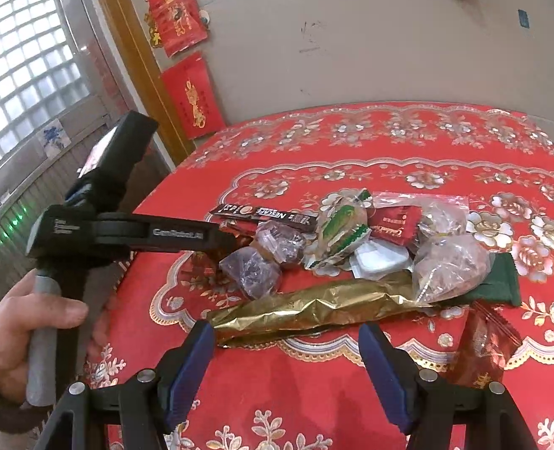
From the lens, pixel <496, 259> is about 161 mm away.
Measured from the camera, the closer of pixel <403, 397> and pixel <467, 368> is pixel <403, 397>.
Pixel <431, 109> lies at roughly 450 mm from the camera.
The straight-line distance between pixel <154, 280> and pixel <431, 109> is 601 mm.
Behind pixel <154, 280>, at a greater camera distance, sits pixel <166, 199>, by 167 mm.
